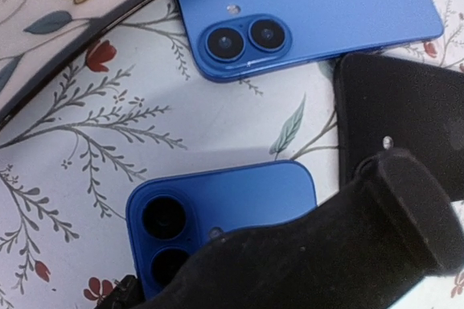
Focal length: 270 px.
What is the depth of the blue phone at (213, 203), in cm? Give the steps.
Actual span: about 7.1 cm
Endpoints: (132, 248), (292, 161)
Span in the image = sqrt((292 - 132)^2 + (248 - 161)^2) = 182 px
Distance from the camera = focal length * actual span / span in the image = 270 * 7.1 / 182 = 10.5 cm
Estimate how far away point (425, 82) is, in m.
0.11
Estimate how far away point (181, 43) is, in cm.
11.1
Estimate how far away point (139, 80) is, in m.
0.11
